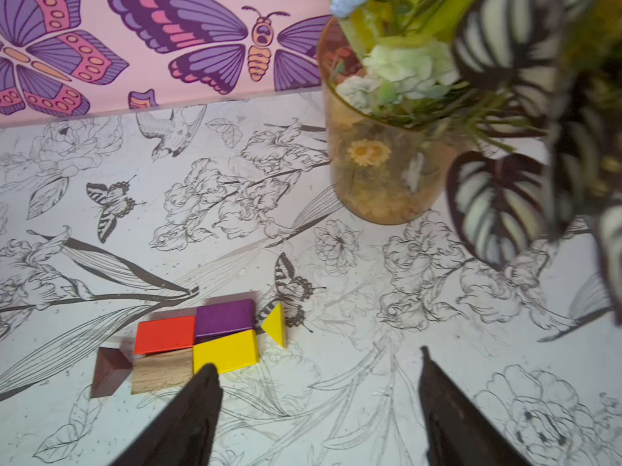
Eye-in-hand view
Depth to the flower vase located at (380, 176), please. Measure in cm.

around 26.9 centimeters

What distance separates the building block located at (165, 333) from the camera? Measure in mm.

around 292 millimeters

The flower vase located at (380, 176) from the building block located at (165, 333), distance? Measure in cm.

around 26.4 centimeters

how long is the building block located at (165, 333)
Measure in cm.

around 6.1 centimeters

